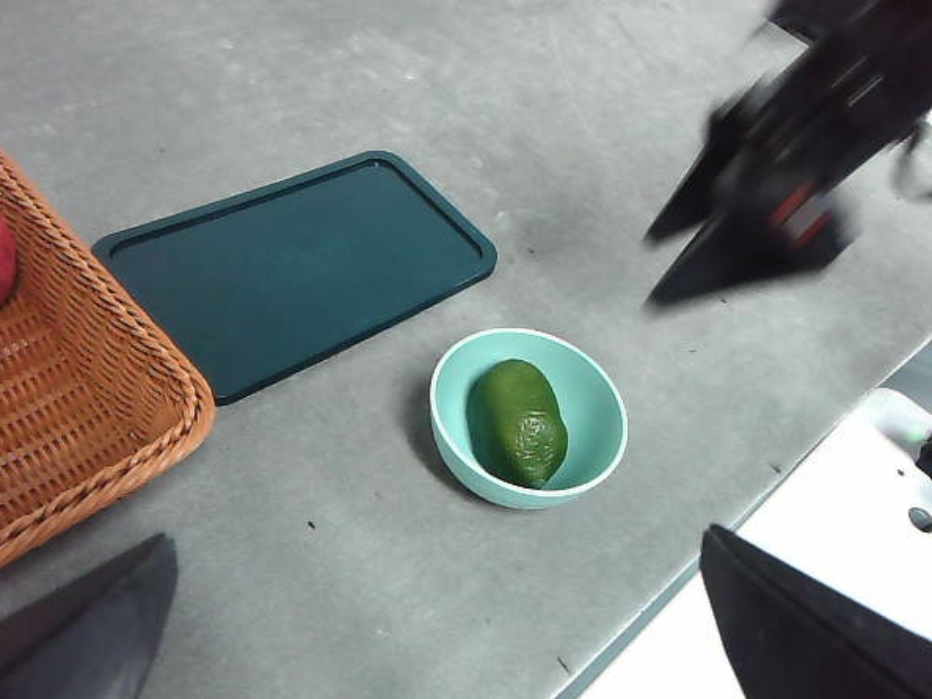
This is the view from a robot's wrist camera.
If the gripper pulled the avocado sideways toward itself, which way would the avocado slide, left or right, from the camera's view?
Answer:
left
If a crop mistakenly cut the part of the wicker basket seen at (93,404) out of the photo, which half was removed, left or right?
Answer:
left
